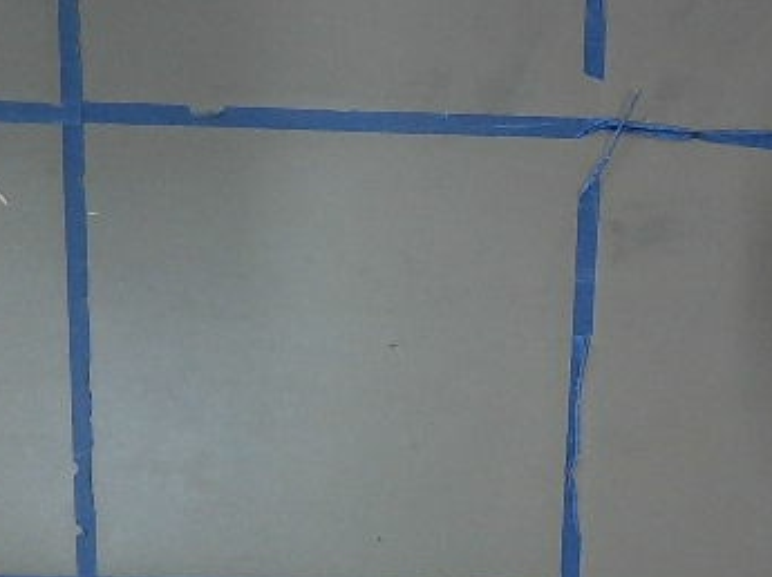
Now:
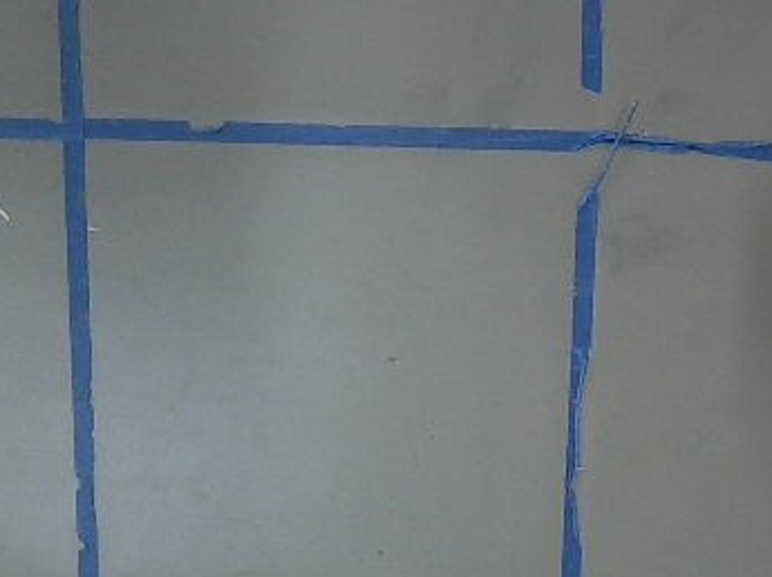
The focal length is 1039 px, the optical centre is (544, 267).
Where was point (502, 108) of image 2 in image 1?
[504, 94]
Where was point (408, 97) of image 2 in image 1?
[410, 82]
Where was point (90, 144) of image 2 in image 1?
[89, 128]
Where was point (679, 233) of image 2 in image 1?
[681, 221]
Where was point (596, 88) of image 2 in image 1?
[598, 75]
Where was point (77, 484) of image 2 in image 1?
[74, 468]
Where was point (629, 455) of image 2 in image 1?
[630, 443]
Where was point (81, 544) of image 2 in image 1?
[79, 529]
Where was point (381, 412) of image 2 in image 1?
[381, 399]
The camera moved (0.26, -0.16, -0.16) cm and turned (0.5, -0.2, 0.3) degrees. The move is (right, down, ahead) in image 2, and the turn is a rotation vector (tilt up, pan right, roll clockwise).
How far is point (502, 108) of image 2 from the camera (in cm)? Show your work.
Same point in image 1: (504, 94)
Lens distortion: small
Corrected for the turn = (504, 94) rotated by (-0.5, 0.2, -0.3) degrees = (507, 104)
Disparity in x = 507 − 502 = 5 px, too small to triangulate
Depth ≈ 49.3 cm
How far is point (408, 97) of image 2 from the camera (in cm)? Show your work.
Same point in image 1: (410, 82)
Lens distortion: small
Corrected for the turn = (410, 82) rotated by (-0.5, 0.2, -0.3) degrees = (413, 92)
Disparity in x = 413 − 408 = 5 px, too small to triangulate
Depth ≈ 49.0 cm
